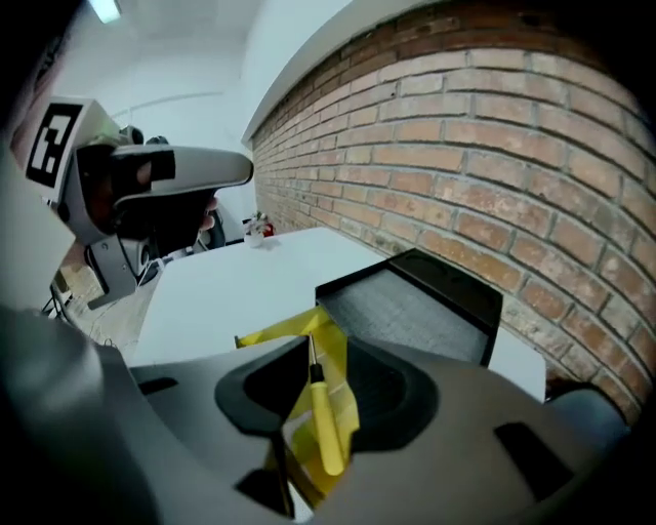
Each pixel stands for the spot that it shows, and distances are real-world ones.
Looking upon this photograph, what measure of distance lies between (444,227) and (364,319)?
26.6 centimetres

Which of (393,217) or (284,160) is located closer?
(393,217)

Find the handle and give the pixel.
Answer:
(323,432)

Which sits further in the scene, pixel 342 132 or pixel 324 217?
pixel 324 217

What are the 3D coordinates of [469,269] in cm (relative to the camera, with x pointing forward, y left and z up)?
(25.0, -28.7, -1.8)

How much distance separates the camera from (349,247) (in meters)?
0.48

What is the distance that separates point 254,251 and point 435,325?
1.496 feet

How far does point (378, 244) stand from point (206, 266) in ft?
1.61

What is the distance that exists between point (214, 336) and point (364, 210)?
1.544 ft

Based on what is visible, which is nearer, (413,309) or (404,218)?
(413,309)

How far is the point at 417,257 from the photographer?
0.28 m

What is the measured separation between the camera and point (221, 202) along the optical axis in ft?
5.65

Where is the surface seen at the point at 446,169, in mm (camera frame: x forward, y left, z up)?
(239, -235, 181)

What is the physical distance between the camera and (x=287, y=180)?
0.87 m

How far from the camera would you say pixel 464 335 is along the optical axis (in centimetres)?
14.0

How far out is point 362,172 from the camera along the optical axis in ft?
1.37

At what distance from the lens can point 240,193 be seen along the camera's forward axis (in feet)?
5.79

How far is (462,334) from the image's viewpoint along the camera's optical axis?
5.60 inches
